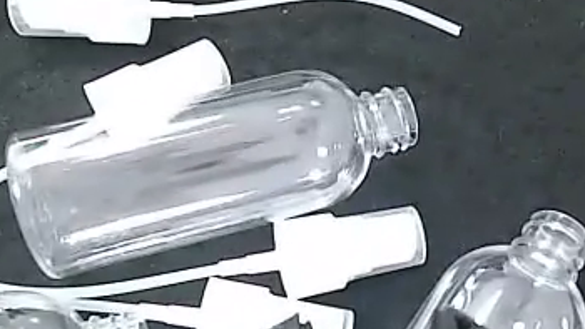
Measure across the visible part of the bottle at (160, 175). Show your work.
Real size: about 11.6 cm
Opposite edges: (15, 212), (415, 112)
Size in pixels = sqrt((415 - 15)^2 + (212 - 112)^2) = 412 px
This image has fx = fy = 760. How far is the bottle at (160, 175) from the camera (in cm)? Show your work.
Depth = focal length * real size / size in pixels = 760 * 11.6 / 412 = 21.4 cm
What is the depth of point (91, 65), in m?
0.25
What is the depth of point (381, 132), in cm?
22.5
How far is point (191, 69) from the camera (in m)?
0.24
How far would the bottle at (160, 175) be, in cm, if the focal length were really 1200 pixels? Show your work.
Depth = focal length * real size / size in pixels = 1200 * 11.6 / 412 = 33.8 cm
